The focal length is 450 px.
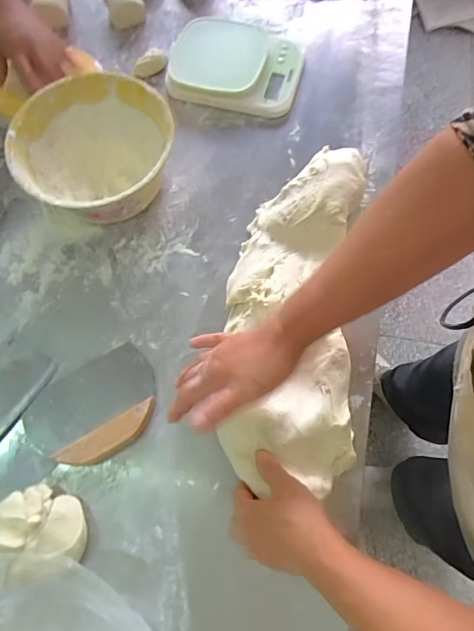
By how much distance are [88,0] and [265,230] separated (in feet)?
1.861

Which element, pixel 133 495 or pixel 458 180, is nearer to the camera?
pixel 458 180

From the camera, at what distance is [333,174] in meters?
0.560

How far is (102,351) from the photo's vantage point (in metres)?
0.568

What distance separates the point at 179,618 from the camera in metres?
0.475

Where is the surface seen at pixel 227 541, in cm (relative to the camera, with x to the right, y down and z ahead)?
(-1.0, 24.4, 49.6)

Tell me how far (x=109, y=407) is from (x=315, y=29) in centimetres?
67.1

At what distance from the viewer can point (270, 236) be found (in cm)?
56.9

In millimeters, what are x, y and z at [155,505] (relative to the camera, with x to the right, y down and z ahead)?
(-91, 212, 512)

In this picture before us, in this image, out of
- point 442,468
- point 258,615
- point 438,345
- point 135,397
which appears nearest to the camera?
point 258,615

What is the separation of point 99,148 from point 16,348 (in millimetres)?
289

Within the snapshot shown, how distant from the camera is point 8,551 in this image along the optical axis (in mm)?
454

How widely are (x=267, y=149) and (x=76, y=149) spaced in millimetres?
267

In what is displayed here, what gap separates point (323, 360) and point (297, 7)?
61.6 cm

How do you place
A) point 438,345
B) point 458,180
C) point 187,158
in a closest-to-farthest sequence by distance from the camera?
point 458,180 → point 187,158 → point 438,345

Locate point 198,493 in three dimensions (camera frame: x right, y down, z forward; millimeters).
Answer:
(-44, 201, 517)

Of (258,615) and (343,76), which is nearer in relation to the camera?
(258,615)

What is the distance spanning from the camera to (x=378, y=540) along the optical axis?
118.4cm

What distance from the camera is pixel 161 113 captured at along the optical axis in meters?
0.584

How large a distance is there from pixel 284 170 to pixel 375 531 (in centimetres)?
98.8

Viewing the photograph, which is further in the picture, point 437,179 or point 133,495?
point 133,495

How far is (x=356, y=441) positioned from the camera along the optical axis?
529mm

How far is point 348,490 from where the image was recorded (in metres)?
0.509
